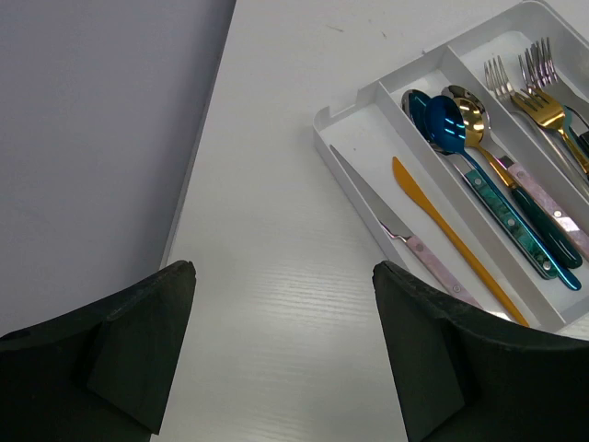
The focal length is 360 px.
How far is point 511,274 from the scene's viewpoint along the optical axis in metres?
0.306

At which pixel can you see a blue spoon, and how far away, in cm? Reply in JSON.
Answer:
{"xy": [444, 124], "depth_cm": 32.4}

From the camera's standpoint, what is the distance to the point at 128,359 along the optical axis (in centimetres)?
9.2

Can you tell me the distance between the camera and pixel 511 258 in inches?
11.68

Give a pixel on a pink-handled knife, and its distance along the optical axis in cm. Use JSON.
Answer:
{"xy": [409, 241], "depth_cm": 32.4}

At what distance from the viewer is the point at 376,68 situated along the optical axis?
1.278 feet

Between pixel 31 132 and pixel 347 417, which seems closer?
pixel 347 417

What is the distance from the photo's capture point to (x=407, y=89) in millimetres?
372

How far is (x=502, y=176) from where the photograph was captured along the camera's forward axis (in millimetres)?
330

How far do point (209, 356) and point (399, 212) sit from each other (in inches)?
8.49

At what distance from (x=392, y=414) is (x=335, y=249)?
0.145m

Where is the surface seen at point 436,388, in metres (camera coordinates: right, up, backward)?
(0.032, -0.037, -0.082)

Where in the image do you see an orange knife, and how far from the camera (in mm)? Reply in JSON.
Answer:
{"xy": [450, 238], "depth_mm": 323}

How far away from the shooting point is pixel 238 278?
0.332 m

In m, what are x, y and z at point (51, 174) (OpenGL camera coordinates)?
(-0.256, 0.054, -0.372)

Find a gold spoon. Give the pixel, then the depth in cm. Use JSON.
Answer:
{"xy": [471, 110], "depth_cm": 33.4}

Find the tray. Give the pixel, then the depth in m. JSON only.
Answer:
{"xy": [368, 141], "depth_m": 0.360}

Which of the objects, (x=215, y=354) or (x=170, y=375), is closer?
(x=170, y=375)

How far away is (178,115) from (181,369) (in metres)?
0.255

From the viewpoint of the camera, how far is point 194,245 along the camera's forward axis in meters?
0.345

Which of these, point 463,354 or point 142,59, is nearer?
point 463,354

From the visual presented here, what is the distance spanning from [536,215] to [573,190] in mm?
34
